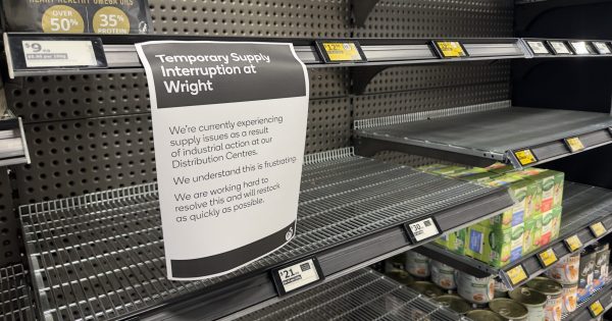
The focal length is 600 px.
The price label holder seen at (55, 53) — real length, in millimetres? I make the price label holder seen at (55, 53) about 106mm.
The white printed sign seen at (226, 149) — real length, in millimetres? I make the white printed sign seen at (226, 149) about 268mm.
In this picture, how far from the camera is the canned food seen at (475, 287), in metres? The camera is 1.271m from the canned food seen at (475, 287).
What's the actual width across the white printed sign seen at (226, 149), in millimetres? Maybe 171mm.
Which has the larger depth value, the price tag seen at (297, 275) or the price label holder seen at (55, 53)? The price tag is the farther one.
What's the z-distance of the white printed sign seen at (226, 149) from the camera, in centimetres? Estimated at 69.0cm.
